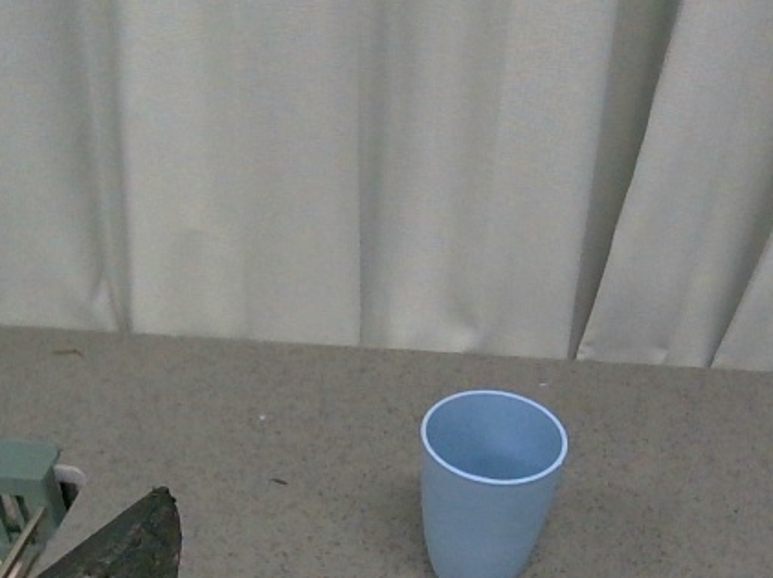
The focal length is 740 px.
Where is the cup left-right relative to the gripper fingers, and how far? right by 0.038 m
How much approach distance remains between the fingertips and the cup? 0.283 m
